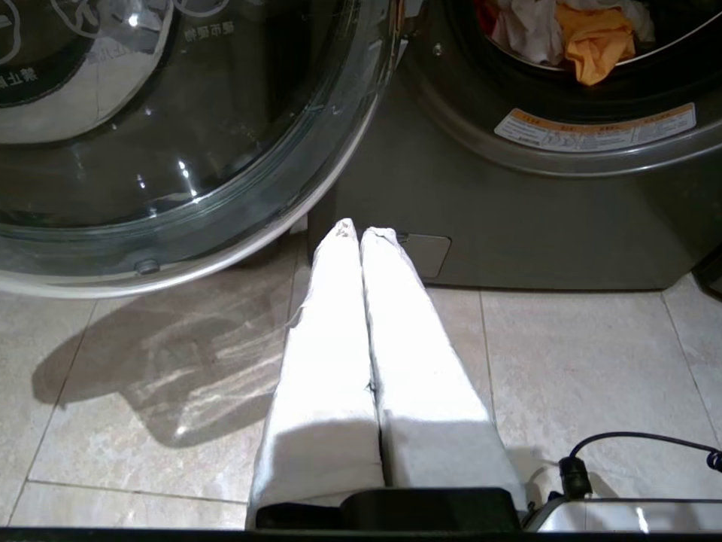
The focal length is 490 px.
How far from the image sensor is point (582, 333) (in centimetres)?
86.1

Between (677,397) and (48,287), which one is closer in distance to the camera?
(48,287)

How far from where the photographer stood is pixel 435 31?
544 millimetres

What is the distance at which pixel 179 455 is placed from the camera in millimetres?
674

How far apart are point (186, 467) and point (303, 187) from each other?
499 millimetres

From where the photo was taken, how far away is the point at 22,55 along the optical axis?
0.307m

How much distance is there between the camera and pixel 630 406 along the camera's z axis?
79.3 cm

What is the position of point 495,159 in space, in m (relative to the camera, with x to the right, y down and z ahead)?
(0.170, -0.141, 0.644)

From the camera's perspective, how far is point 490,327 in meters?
0.848

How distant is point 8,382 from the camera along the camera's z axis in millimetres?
706

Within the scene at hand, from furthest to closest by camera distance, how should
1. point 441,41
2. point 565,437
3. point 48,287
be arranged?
point 565,437 → point 441,41 → point 48,287

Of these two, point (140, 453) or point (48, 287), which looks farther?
point (140, 453)

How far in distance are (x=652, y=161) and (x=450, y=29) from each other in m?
0.320

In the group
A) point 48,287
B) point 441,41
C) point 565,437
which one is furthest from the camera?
point 565,437

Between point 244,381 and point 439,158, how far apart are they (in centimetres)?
43.5

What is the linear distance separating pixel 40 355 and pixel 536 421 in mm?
780

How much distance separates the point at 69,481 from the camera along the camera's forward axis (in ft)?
2.091

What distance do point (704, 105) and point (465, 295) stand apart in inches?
16.43

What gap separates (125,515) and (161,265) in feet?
1.498

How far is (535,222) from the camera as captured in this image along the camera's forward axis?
739 mm

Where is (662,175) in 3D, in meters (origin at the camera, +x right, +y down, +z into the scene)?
(0.392, -0.124, 0.677)

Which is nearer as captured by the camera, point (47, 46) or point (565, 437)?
point (47, 46)

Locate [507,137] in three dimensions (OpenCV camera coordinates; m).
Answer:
(0.184, -0.170, 0.644)
